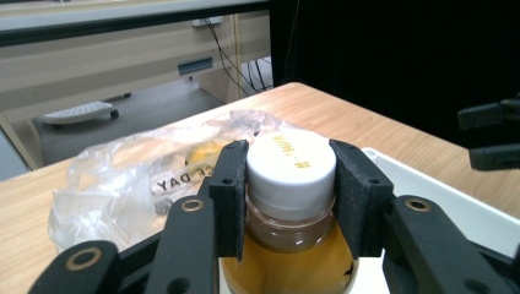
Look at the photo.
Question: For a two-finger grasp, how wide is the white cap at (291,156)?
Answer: Approx. 0.027 metres

